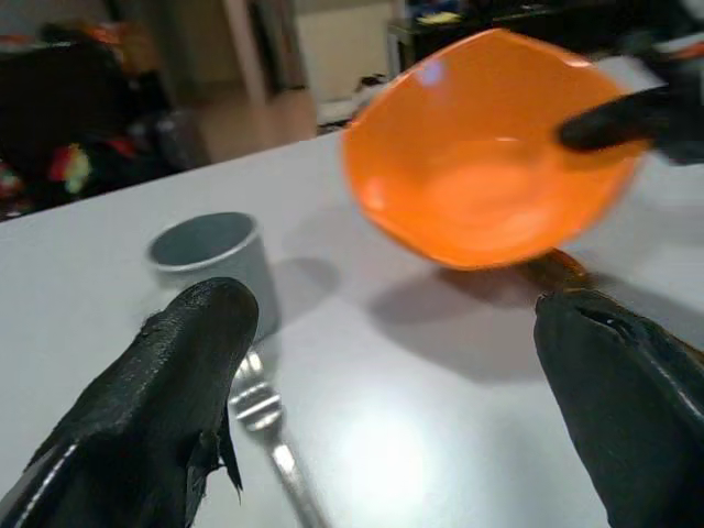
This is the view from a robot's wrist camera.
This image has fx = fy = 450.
### So is the fork at pixel (270, 446) further from the camera than 0.12 m, would you say?
Yes.

### So is the bowl at pixel (490, 165) further from the camera than 0.2 m, would you say?
Yes.

### So is the spot at (579, 428) further from the camera than 0.034 m, would you say?
Yes.

### So is the spot at (482, 430) further from the camera than 0.18 m, would you say?
Yes.

### So is the spot at (378, 479) further from the camera than 0.4 m, would you say?
No.

### So is the spot at (550, 140) further from the camera than 0.15 m, would you say?
Yes.

